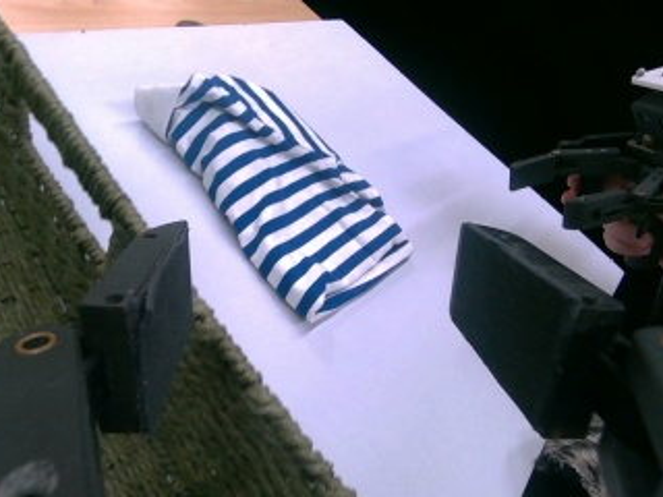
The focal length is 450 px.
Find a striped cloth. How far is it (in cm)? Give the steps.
Position in the image: (324, 243)
Opposite edges: (191, 77), (366, 290)
Size in pixels = √((366 - 191)² + (290 - 77)²) = 276 px
Real size ≈ 20.4 cm
Distance = focal length × real size / size in pixels = 450 × 20.4 / 276 = 33.3 cm
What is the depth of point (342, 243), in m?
0.350
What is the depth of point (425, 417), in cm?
29.8
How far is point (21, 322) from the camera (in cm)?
22.9
